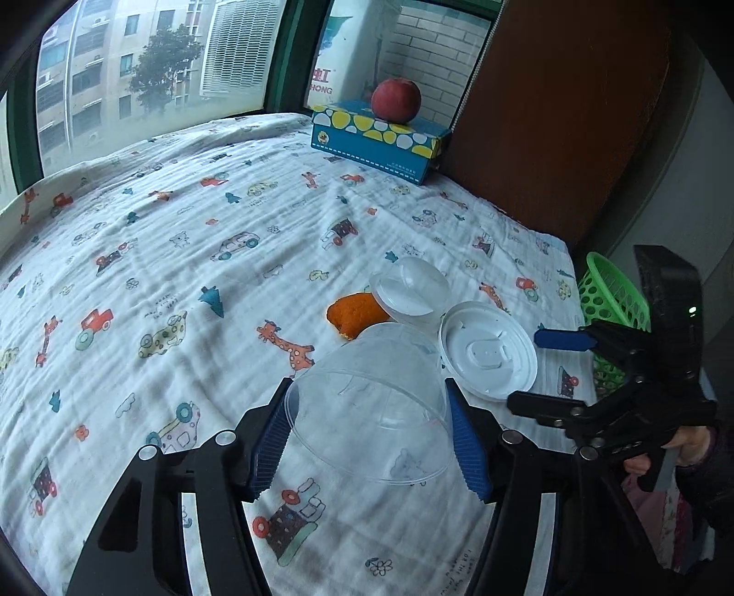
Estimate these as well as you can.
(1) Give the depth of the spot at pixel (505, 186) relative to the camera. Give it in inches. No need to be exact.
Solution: Approximately 17in
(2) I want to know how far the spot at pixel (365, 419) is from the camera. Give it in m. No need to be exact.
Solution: Approximately 0.13m
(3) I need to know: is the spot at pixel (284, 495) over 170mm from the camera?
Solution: No
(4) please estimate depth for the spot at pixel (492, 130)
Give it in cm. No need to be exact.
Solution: Approximately 37cm
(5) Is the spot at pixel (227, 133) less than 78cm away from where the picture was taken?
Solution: Yes
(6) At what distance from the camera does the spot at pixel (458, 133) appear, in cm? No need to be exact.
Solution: Approximately 40cm
